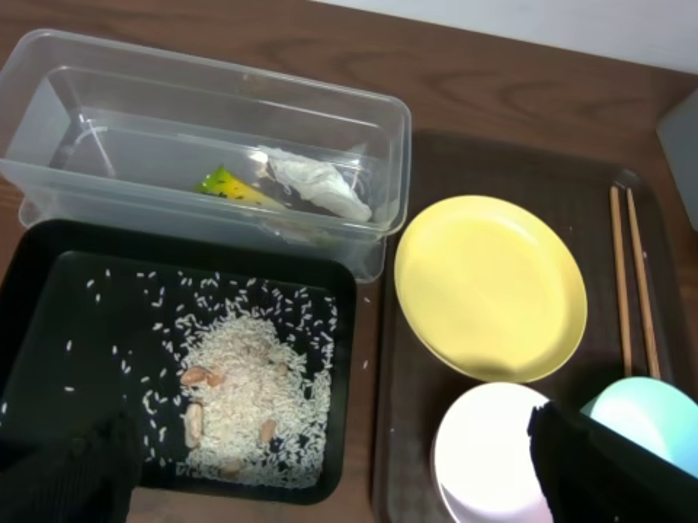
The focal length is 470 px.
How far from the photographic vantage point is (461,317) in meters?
0.435

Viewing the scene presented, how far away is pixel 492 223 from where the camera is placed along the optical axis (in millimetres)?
480

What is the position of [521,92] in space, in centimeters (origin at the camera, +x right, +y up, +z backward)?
(20.8, 20.5, -57.8)

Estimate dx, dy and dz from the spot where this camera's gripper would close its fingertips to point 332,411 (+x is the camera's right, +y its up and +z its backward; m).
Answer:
(-0.009, -0.086, -0.282)

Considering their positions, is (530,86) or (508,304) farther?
(530,86)

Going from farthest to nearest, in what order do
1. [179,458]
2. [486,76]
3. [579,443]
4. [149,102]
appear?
[486,76]
[149,102]
[179,458]
[579,443]

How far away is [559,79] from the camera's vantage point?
600mm

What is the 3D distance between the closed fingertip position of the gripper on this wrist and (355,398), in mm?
305

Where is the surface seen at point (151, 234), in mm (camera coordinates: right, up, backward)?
(-157, 21, -370)

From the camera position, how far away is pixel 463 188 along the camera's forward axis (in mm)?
499

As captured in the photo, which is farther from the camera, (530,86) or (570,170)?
(530,86)

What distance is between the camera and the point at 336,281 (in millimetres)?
408

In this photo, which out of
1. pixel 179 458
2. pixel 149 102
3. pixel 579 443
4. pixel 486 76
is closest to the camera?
pixel 579 443

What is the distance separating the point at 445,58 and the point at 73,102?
1.361 feet

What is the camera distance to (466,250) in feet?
1.527

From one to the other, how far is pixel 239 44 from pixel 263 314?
12.71 inches

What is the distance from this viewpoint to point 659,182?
55.6 cm

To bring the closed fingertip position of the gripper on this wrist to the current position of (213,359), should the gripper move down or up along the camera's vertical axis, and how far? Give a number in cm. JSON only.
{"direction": "down", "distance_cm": 4.5}

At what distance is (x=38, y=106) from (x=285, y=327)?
274 mm

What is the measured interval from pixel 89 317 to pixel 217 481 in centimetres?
16.7

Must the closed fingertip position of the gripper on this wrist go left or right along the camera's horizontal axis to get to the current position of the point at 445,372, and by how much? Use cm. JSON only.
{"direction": "right", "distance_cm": 8.8}

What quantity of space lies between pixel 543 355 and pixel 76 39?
47.8cm

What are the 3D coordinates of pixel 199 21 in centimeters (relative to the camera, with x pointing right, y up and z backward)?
(-17.2, 27.7, -53.5)

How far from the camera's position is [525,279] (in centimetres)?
46.3

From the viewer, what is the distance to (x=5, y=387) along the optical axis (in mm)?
342

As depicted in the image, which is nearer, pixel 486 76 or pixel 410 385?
pixel 410 385

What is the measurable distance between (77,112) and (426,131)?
34.9 centimetres
